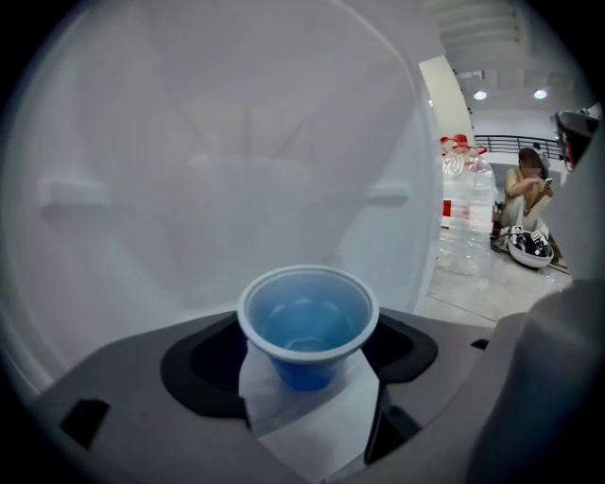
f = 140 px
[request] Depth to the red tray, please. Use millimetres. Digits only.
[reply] red tray not found
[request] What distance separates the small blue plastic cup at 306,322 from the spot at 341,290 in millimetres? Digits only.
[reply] 40
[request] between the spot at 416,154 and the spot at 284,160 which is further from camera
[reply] spot at 284,160
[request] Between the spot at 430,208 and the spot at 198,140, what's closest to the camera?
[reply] spot at 430,208
